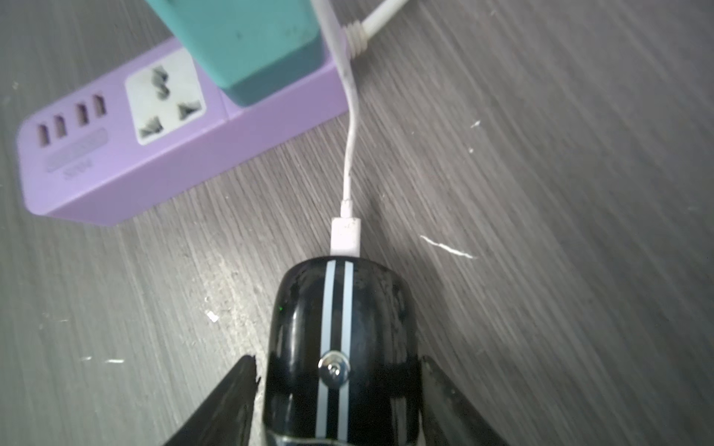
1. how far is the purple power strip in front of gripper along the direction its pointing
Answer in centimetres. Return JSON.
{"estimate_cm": 4.2}
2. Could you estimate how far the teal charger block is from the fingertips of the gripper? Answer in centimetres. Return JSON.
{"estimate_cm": 11.1}
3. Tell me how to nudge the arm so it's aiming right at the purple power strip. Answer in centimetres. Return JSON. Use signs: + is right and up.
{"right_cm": -11.1, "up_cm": 5.7}
